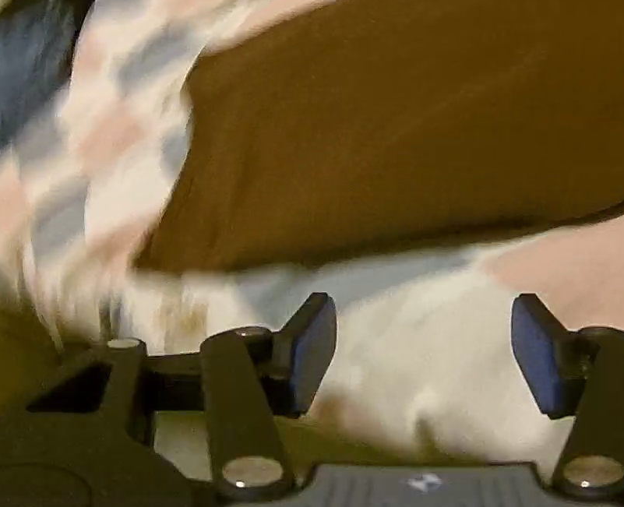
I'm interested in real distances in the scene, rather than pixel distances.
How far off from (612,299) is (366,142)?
189 mm

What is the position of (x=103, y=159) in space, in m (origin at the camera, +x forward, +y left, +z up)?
(0.713, 0.273, 0.112)

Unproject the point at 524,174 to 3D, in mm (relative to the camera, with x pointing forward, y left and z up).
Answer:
(285, -110, 40)

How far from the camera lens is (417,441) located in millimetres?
300

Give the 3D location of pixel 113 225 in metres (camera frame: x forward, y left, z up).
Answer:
(0.605, 0.216, 0.024)

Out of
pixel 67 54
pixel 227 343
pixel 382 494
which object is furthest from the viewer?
pixel 67 54

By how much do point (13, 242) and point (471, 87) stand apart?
2.397 feet

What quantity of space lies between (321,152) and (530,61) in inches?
6.00

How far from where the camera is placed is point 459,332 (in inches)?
11.27

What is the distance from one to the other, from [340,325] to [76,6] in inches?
33.65

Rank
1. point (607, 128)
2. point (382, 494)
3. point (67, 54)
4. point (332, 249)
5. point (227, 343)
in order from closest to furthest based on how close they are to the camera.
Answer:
point (382, 494)
point (227, 343)
point (607, 128)
point (332, 249)
point (67, 54)

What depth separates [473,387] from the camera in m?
0.275

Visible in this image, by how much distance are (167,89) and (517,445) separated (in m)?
0.583

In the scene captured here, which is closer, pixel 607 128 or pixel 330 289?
pixel 607 128

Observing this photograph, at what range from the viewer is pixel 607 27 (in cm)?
28.3

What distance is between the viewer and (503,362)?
0.267 metres

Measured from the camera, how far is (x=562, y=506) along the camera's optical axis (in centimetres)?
5.4

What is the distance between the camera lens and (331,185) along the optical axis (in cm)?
37.2

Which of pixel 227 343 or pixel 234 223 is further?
pixel 234 223

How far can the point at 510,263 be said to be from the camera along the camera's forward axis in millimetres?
279

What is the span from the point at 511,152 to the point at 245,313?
0.707 ft

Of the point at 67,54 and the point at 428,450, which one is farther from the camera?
the point at 67,54

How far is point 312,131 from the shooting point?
407 mm
